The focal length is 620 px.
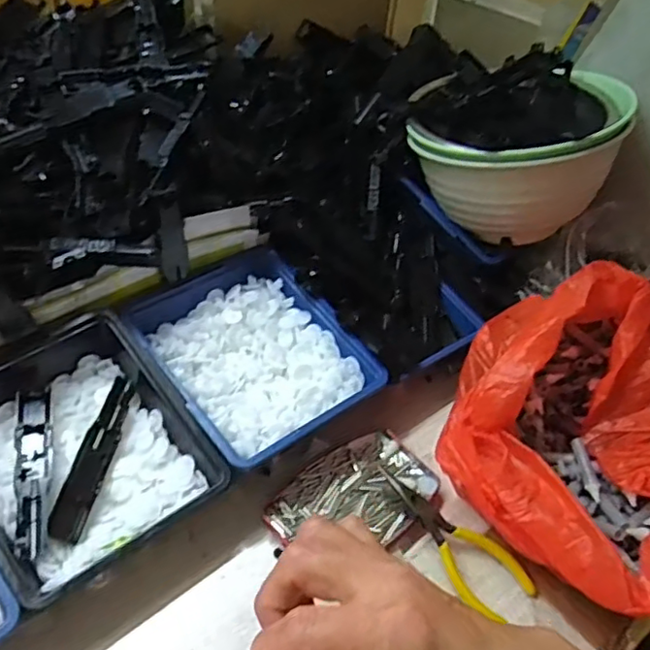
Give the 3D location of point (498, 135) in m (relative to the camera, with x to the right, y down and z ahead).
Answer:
(0.130, -0.142, 0.477)

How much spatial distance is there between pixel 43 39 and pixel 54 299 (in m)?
0.25

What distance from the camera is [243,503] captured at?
454mm

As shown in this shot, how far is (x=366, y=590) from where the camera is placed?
0.24m

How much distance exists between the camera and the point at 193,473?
1.394 ft

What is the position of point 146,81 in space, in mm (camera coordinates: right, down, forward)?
(-140, -190, 488)

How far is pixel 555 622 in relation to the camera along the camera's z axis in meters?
0.41

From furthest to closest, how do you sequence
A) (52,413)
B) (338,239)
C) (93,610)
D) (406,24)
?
(406,24) > (338,239) > (52,413) > (93,610)

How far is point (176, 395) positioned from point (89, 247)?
11.8 centimetres

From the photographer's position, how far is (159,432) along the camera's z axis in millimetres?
439

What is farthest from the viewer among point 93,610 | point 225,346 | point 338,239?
point 338,239

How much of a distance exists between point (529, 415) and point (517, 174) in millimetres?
184

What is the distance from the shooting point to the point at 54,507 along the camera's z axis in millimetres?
388

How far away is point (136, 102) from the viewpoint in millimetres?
471

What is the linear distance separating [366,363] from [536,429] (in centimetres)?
14.0

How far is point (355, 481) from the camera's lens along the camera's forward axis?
46.6cm

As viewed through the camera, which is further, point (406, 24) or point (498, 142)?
point (406, 24)

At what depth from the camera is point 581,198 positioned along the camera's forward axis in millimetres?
478

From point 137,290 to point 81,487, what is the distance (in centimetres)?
15.4

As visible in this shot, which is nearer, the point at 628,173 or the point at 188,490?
the point at 188,490

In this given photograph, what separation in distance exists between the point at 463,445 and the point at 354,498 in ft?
0.30

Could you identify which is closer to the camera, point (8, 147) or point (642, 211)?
point (8, 147)

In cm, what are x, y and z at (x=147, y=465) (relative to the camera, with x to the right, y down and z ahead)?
(-12.3, 9.8, 42.6)
